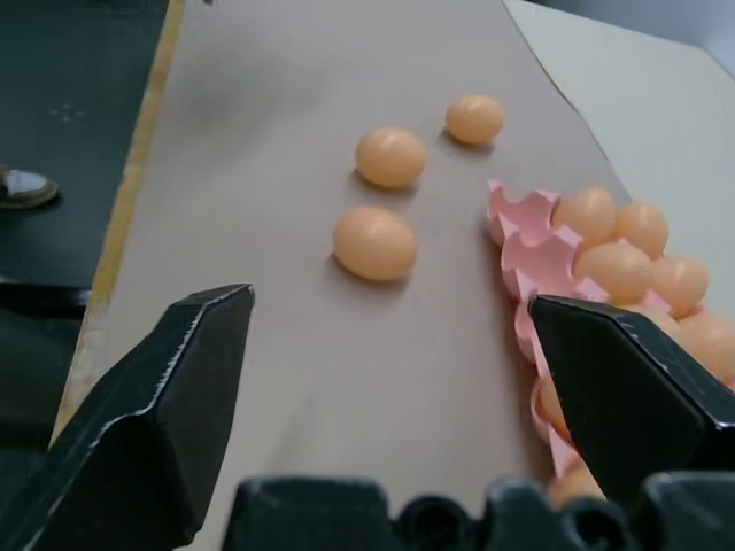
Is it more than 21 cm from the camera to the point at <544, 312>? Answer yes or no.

No

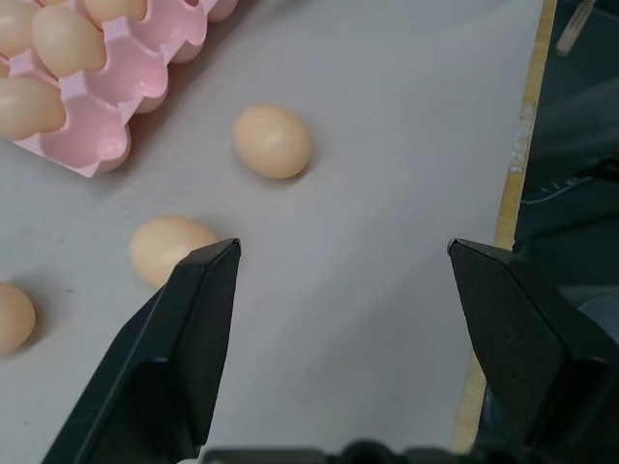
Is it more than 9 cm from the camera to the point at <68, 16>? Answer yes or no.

Yes

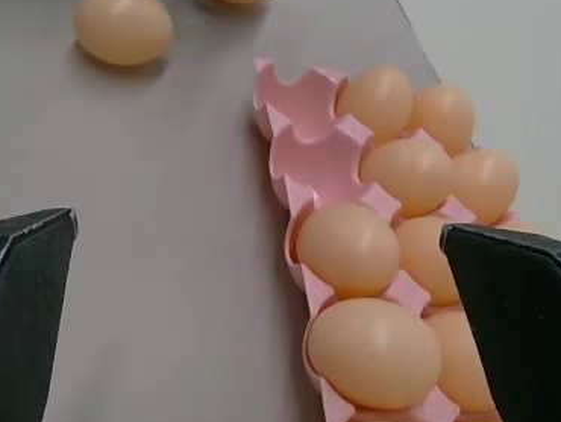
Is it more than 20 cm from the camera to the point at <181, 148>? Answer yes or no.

Yes

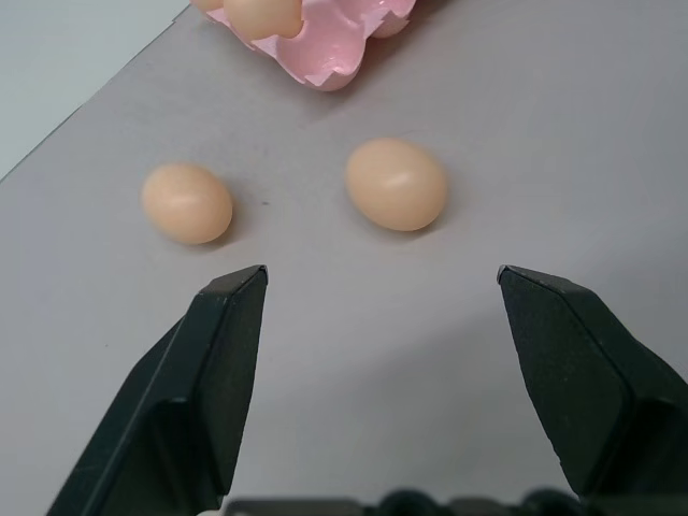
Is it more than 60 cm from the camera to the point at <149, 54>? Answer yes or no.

No

